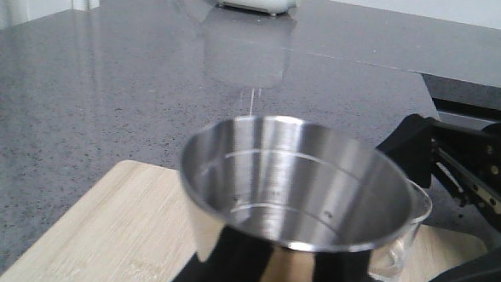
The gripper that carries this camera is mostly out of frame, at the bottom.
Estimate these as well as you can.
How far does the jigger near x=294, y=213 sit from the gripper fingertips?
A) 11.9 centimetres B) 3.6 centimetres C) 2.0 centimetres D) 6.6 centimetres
C
